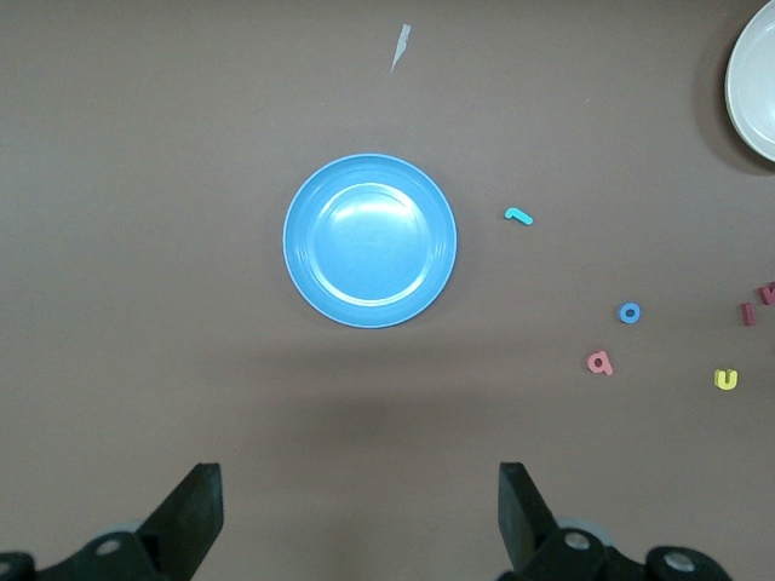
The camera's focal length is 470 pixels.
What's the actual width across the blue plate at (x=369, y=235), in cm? 19.5 centimetres
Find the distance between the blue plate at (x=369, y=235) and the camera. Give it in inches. 21.6 inches
